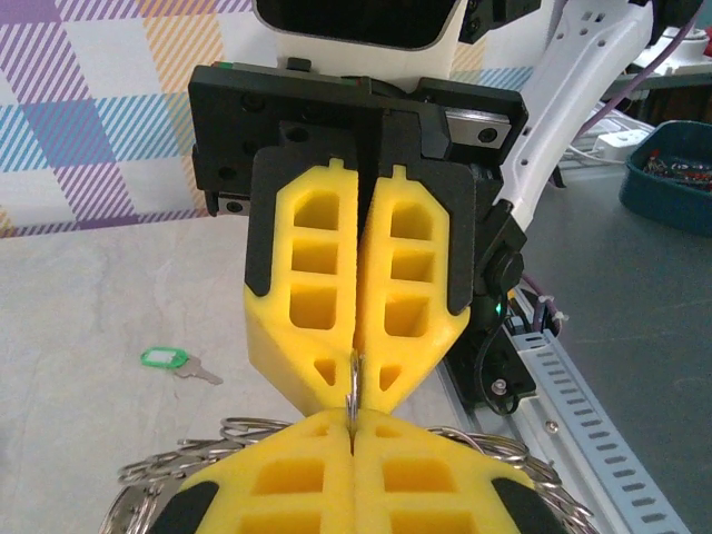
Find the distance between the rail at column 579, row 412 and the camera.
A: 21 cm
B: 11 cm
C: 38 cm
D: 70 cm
C: 38 cm

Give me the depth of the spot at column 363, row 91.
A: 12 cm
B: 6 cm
A: 12 cm

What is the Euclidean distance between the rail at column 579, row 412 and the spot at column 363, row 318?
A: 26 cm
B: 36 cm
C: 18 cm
B: 36 cm

